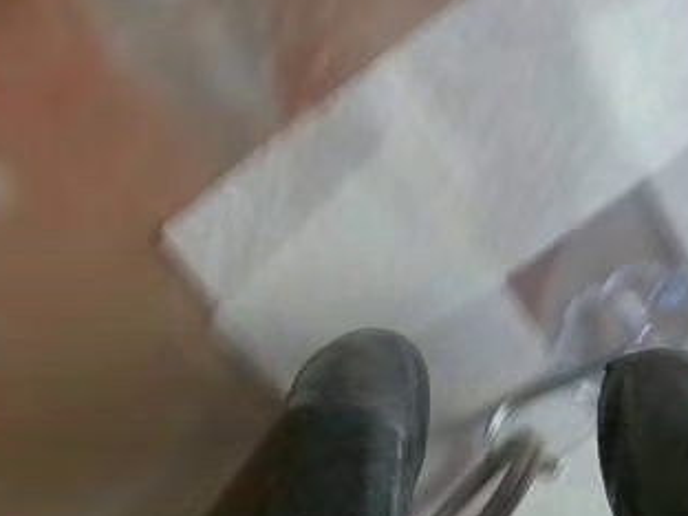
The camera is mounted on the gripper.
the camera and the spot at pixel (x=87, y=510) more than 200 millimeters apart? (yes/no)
No

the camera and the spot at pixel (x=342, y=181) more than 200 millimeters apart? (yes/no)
No

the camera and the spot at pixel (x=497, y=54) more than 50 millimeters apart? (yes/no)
Yes

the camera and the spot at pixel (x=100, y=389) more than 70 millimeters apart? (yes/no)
Yes

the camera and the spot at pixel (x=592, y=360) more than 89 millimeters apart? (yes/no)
Yes

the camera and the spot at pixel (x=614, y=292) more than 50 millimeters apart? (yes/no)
Yes

